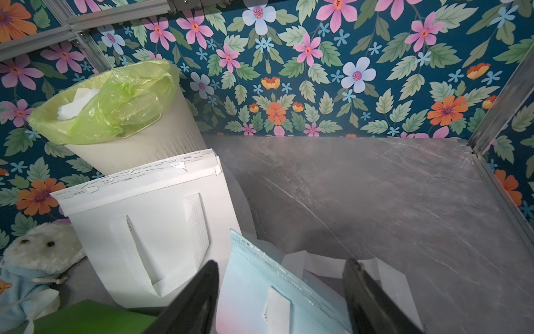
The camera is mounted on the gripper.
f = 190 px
the white bag at (153, 216) L-R distance from jaws: 192 millimeters to the left
the white bag at (153, 216) along-axis offset from the gripper tips: 159 millimeters
